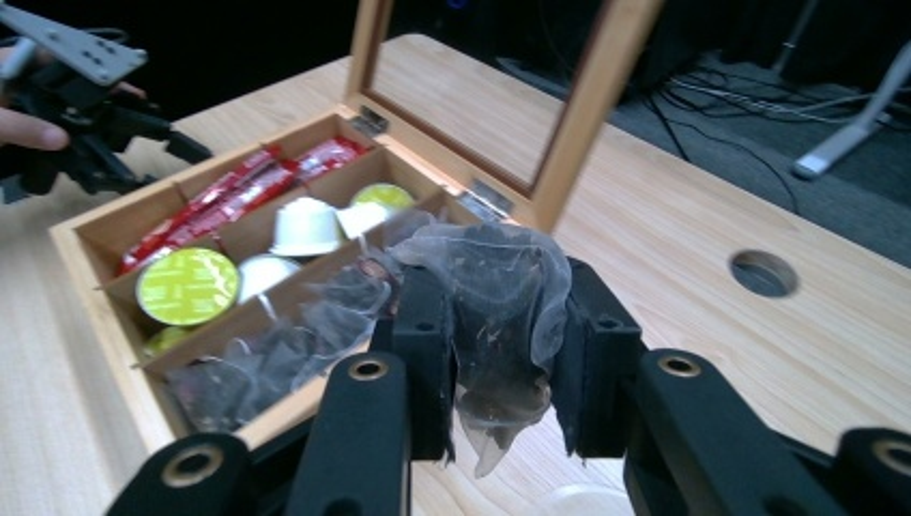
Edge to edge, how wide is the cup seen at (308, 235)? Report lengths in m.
Close to 0.041 meters.

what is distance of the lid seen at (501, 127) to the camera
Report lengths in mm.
The camera is 339 millimeters from the lid seen at (501, 127).

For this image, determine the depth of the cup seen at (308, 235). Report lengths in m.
Approximately 0.305 meters.

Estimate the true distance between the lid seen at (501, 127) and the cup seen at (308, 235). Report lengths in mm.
Around 156 millimeters, point to point.

